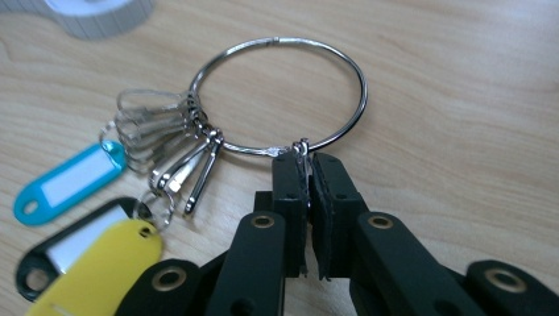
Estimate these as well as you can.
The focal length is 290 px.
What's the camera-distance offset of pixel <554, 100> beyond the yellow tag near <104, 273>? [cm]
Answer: 4.8
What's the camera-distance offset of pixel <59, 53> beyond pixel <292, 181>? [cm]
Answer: 8.2
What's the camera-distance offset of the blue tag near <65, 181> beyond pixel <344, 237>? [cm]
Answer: 4.6
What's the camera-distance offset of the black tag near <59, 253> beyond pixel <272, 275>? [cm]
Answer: 4.9
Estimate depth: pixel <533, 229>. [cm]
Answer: 11.1
